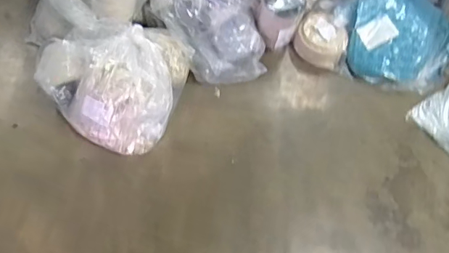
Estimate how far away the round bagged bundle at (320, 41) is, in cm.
168.2
